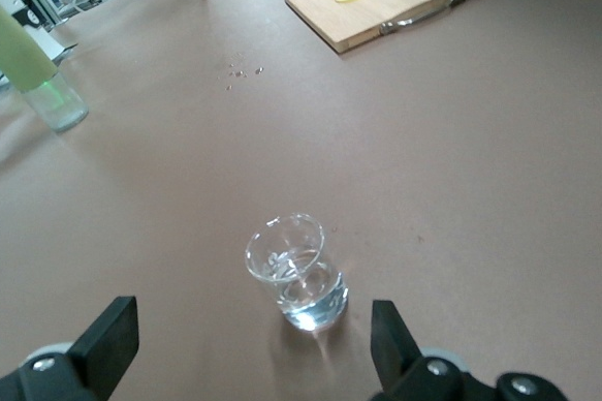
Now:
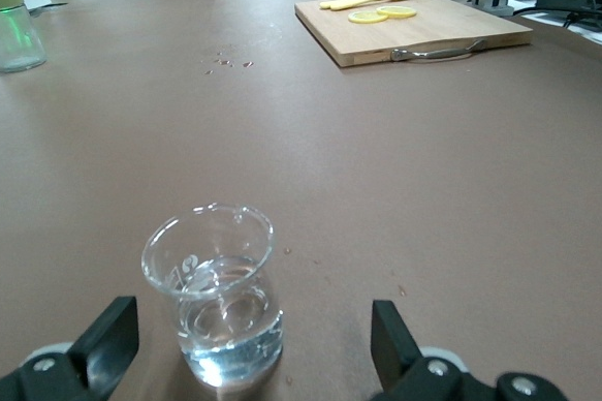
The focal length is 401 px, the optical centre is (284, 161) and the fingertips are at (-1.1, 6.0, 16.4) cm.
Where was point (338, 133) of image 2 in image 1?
[350, 121]
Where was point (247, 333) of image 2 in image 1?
[321, 293]
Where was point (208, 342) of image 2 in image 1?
[298, 304]
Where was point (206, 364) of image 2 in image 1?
[300, 317]
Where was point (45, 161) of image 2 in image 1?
[130, 204]
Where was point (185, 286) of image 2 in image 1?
[274, 273]
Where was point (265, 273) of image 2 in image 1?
[323, 252]
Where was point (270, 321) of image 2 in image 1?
[334, 282]
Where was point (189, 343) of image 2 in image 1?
[288, 307]
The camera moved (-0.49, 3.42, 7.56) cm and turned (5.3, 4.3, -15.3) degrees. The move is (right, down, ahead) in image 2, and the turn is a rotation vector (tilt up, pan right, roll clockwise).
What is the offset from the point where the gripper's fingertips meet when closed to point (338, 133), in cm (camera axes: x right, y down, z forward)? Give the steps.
Same point in image 1: (350, 121)
Lens distortion: small
Corrected for the turn = (350, 121) rotated by (-5.3, -4.3, 15.3) degrees = (323, 173)
Parallax in y = 173 − 133 = 40 px
Pixels from centre = 173 − 161 = 12 px
Depth = (focal length × move down − pixels from centre × move ahead) ÷ parallax = (401 × 3.42 − 12 × 7.56) ÷ 40 = (1371.42 − 90.72) ÷ 40 = 1280.7 ÷ 40 = 32.0 cm
Right of the camera = (x − centre x) × depth ÷ focal length = (338 − 284) × 32.0 ÷ 401 = 4.3 cm
Down from the camera = (y − centre y) × depth ÷ focal length = (133 − 161) × 32.0 ÷ 401 = -2.2 cm
From the fingertips = (right, down, depth) − fingertips = (4.3, -2.2, 32.0) − (-1.1, 6.0, 16.4) = (5.4, -8.2, 15.6) cm
Between the fingers? no
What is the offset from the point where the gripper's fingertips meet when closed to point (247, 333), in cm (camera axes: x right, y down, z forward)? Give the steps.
Same point in image 1: (321, 293)
Lens distortion: small
Corrected for the turn = (321, 293) rotated by (-5.3, -4.3, 15.3) degrees = (250, 336)
Parallax in x = 250 − 247 = 3 px, too small to triangulate
Depth ≈ 16.0 cm
Right of the camera = (x − centre x) × depth ÷ focal length = (247 − 284) × 16.0 ÷ 401 = -1.5 cm
Down from the camera = (y − centre y) × depth ÷ focal length = (333 − 161) × 16.0 ÷ 401 = 6.9 cm
From the fingertips = (right, down, depth) − fingertips = (-1.5, 6.9, 16.0) − (-1.1, 6.0, 16.4) = (-0.4, 0.9, -0.4) cm
Between the fingers? yes
